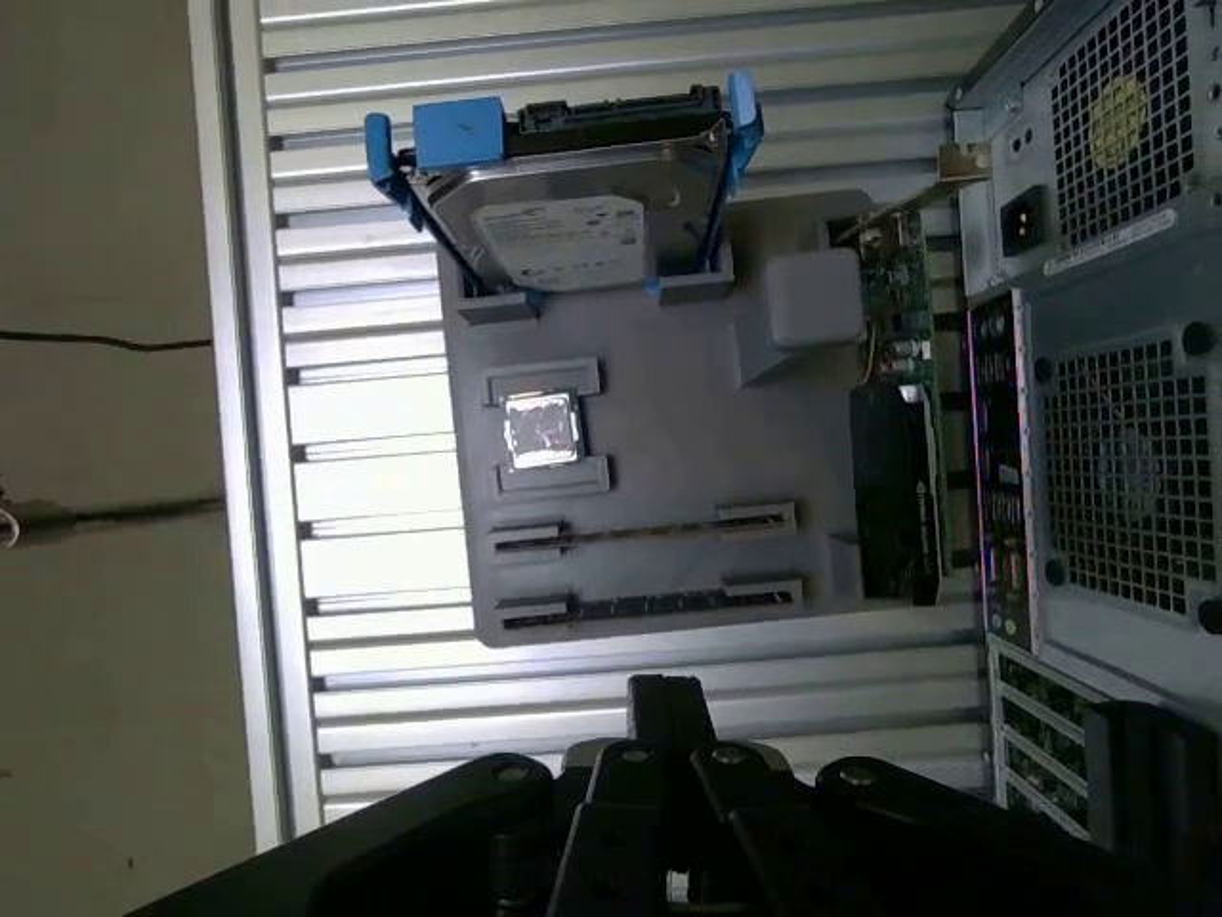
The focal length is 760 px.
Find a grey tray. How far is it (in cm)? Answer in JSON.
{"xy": [764, 478], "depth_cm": 37.1}
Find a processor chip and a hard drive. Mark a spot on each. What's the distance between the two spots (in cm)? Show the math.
Processor chip: at (539, 434), depth: about 36.2 cm
Hard drive: at (573, 213), depth: about 26.4 cm
Offset across the image: about 7.6 cm
Depth offset = 36.2 - 26.4 = 9.8 cm
Total distance = sqrt(offset across the image^2 + depth offset^2) = sqrt(7.6^2 + 9.8^2) = 12.4 cm
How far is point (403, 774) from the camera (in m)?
0.389
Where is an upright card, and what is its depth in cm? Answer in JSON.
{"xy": [900, 459], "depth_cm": 30.3}
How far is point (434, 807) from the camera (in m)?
0.100
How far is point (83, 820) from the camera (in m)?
1.252
